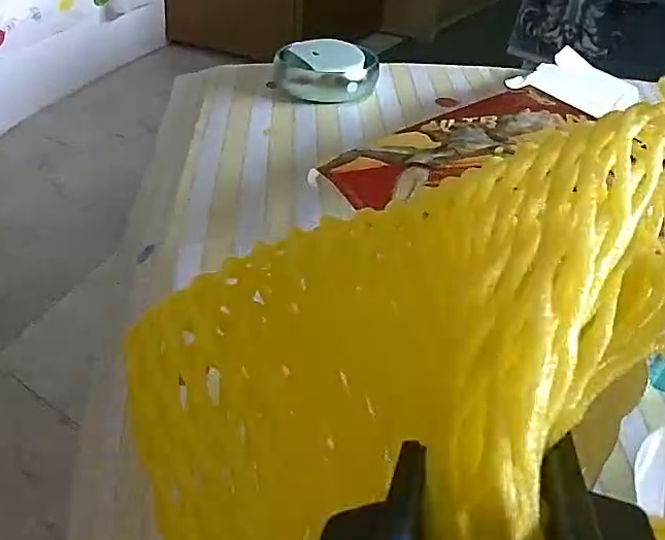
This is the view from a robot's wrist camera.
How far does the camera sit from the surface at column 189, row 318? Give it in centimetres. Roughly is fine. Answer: The surface at column 189, row 318 sits about 16 centimetres away.
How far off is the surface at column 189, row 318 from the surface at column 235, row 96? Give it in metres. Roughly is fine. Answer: ~0.26 metres
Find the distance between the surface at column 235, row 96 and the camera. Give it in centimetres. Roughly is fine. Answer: Approximately 39 centimetres.
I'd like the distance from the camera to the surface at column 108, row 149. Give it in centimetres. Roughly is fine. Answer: About 118 centimetres from the camera.
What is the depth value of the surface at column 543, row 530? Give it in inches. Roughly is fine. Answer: The camera is 4 inches from the surface at column 543, row 530.
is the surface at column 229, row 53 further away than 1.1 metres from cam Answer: Yep.
